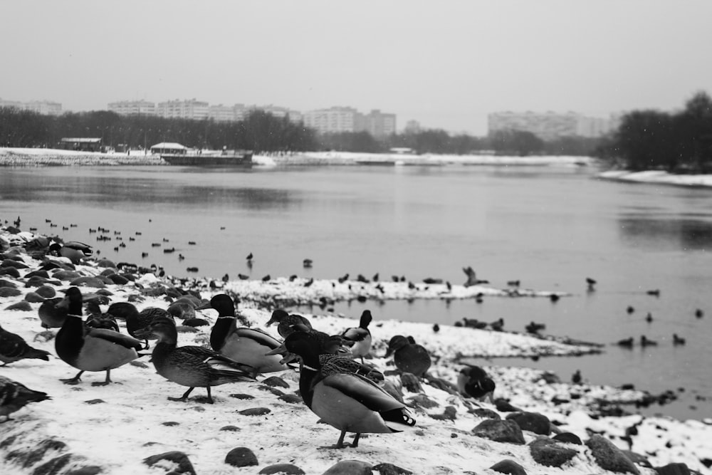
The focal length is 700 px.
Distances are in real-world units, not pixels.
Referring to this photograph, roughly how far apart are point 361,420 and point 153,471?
122 centimetres

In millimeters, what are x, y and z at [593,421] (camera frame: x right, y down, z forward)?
(3227, 2497, 9461)

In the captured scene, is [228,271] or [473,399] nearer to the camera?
[473,399]

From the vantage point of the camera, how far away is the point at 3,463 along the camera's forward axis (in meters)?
3.94

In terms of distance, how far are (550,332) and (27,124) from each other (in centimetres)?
3995

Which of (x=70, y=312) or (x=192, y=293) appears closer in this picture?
(x=70, y=312)

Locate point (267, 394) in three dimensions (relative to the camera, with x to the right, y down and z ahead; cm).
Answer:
(-73, 129, 573)

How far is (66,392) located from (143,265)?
48.6 feet

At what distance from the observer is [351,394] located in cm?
411

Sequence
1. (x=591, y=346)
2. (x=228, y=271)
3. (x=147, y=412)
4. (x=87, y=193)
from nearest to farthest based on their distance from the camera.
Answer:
1. (x=147, y=412)
2. (x=591, y=346)
3. (x=228, y=271)
4. (x=87, y=193)

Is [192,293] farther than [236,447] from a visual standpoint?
Yes

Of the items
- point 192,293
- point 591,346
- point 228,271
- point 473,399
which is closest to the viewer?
point 473,399

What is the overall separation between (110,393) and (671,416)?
839 cm

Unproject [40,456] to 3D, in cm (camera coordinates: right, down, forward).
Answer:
(-179, 124, 394)

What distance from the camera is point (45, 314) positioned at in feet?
21.6

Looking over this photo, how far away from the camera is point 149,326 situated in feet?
17.4

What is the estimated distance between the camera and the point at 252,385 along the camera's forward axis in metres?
5.93

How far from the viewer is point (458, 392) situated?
30.7 ft

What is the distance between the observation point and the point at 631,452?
284 inches

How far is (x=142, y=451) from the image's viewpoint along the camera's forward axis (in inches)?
160

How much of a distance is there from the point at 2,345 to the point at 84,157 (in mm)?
59595

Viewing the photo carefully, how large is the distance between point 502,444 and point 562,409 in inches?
190

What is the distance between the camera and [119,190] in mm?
50000
